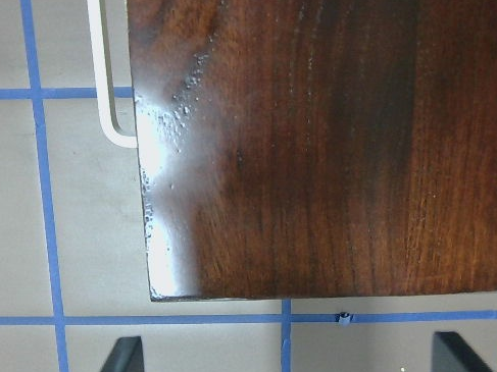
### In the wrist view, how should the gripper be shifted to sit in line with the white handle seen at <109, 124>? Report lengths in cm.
Left 10.0 centimeters, up 7.3 centimeters

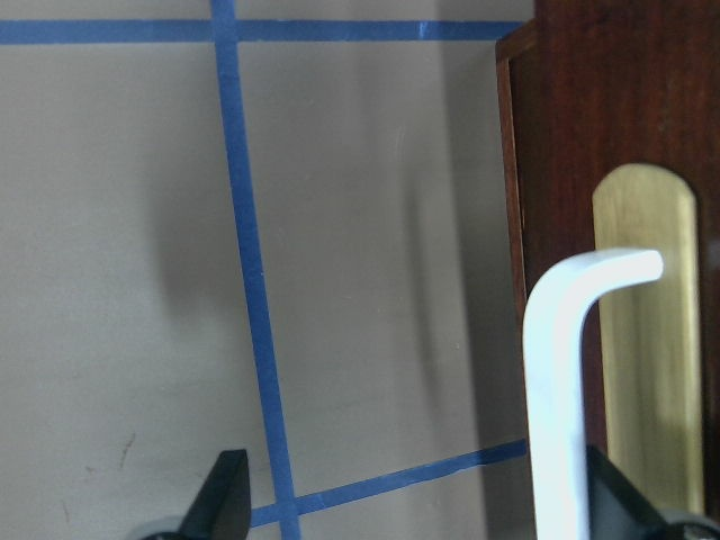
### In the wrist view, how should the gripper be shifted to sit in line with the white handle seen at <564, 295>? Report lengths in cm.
Right 4.0 centimeters, up 5.4 centimeters

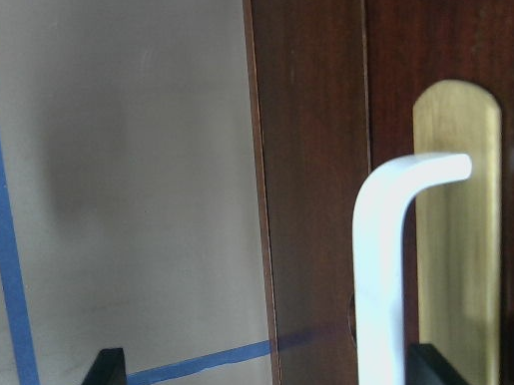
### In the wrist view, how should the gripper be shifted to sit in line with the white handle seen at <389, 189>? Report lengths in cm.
Right 3.2 centimeters, up 6.1 centimeters

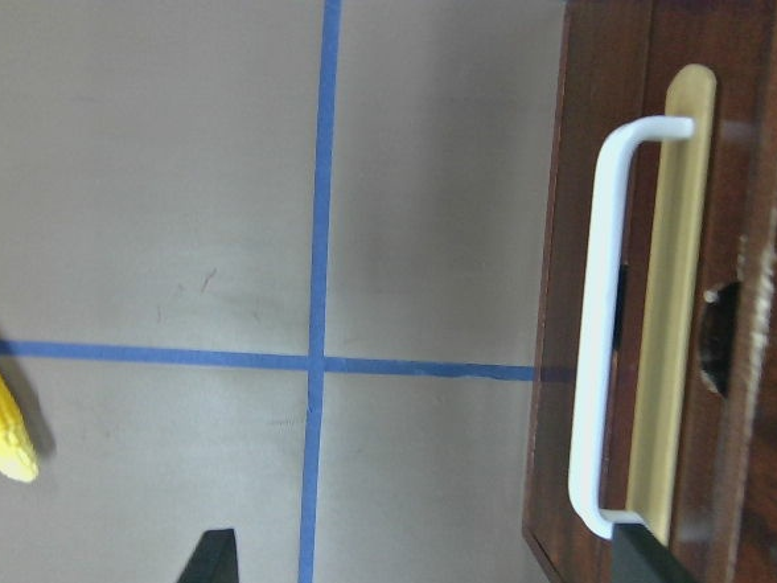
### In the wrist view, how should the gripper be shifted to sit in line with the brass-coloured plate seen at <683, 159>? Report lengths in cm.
Right 10.5 centimeters, up 11.0 centimeters

